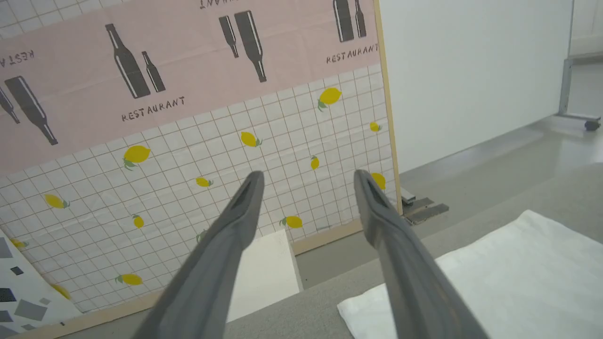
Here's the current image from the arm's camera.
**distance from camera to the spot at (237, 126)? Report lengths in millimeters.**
676

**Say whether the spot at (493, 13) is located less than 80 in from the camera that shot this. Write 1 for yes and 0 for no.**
1

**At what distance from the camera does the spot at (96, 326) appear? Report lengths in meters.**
0.803

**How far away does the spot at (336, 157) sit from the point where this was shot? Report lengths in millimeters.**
779

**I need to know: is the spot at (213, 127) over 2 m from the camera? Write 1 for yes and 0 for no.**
0

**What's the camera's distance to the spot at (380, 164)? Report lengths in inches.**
32.5

